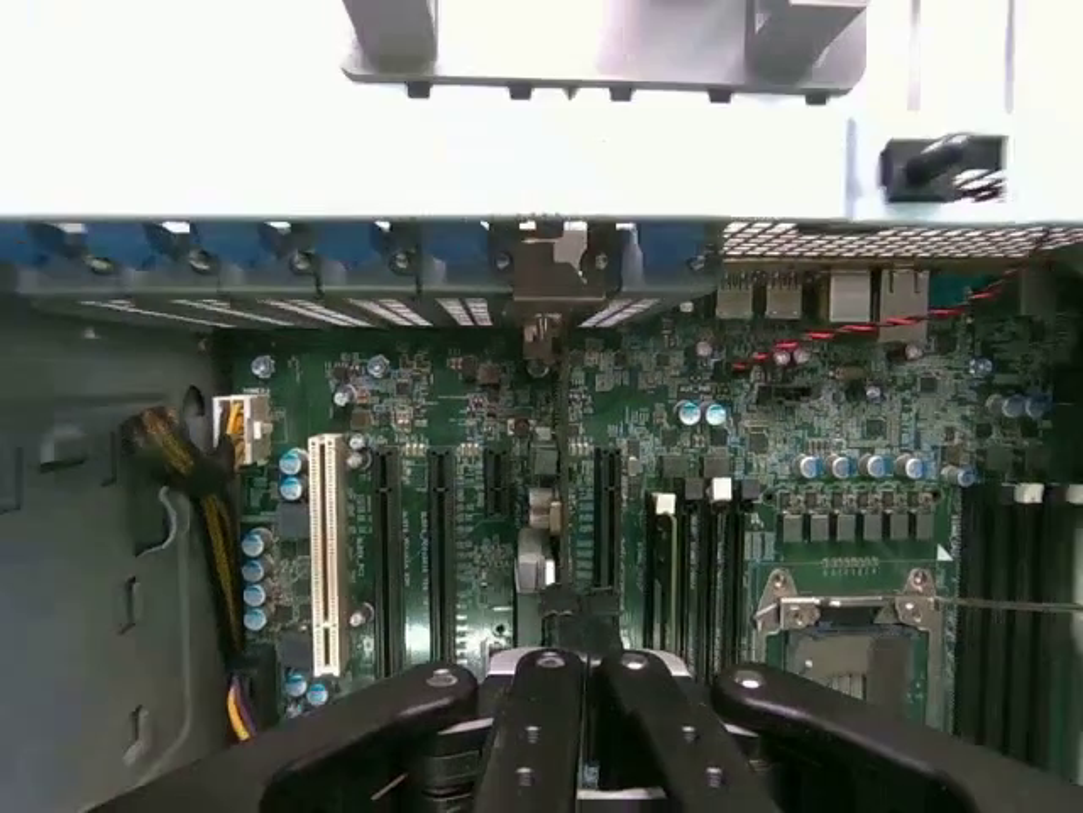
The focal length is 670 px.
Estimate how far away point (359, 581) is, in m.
0.247
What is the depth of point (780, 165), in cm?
9.8
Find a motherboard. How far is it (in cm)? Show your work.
Pixel: (735, 481)
Edge pixels: (243, 497), (962, 510)
Apparent size = √((962 - 243)² + (510 - 497)²) = 719 px
Physical size ≈ 27.5 cm
Distance = focal length · physical size / apparent size = 670 · 27.5 / 719 = 25.6 cm
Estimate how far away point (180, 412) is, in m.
0.216
